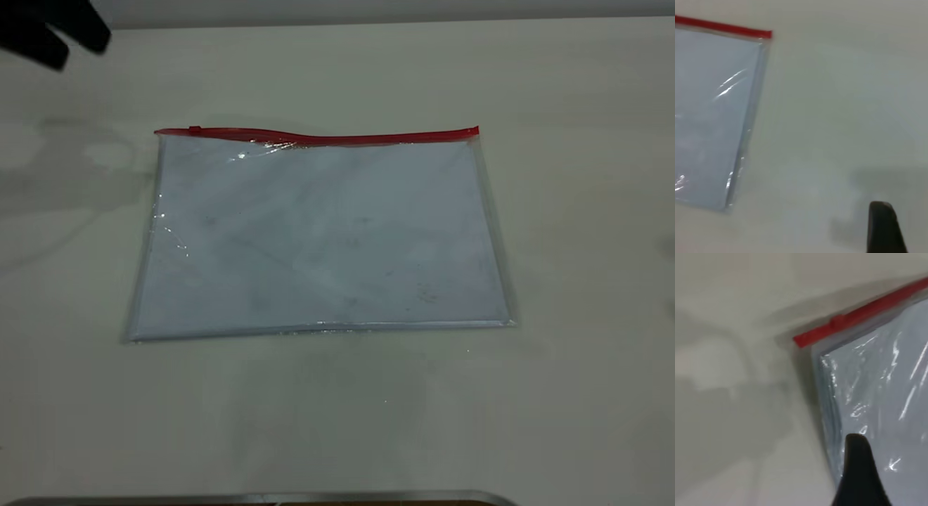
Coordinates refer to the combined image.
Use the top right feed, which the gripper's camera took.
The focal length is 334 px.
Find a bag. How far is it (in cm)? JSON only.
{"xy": [697, 114], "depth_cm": 43.6}
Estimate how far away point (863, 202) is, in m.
0.410
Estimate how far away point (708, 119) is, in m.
0.434
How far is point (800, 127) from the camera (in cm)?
42.8
